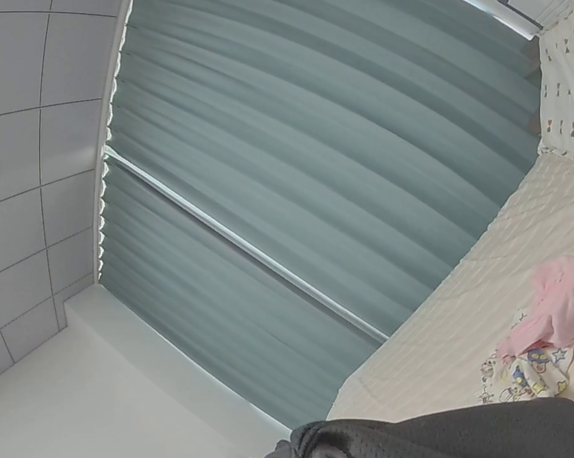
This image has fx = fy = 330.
How far off is pixel (262, 305) from whoever took this picture? Answer in meters.
Answer:
~2.34 m
For pixel (289, 146) and pixel (478, 206), which is farther from the camera?
Answer:
pixel (289, 146)
Distance of pixel (305, 191) from the lens? Answer in meters.
Answer:
~1.89 m
Estimate depth: pixel (342, 139). Answer in meters.
Answer:
~1.70 m
Depth reading at pixel (18, 186)? Answer in meters.
Answer:
~1.93 m
